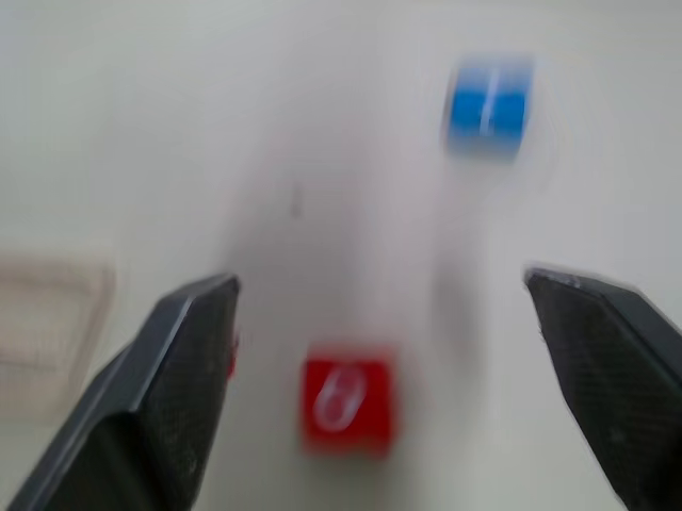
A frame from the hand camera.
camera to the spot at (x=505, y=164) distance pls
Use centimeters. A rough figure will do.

17 centimetres

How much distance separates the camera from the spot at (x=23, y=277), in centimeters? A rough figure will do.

18 centimetres

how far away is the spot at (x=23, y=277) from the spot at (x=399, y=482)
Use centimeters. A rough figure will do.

17 centimetres

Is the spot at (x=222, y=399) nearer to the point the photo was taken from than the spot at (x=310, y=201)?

yep

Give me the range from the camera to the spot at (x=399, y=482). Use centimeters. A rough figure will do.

13 centimetres

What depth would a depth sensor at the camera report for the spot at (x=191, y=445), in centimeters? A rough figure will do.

7 centimetres

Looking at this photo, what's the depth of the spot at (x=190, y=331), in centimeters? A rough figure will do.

7 centimetres

